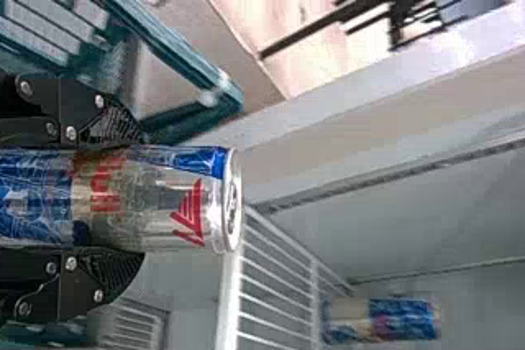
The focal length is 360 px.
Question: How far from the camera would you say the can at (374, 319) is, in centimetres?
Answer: 40.2 cm

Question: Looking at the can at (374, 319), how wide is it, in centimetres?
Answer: 4.5 cm

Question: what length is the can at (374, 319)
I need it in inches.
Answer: 5.1 in

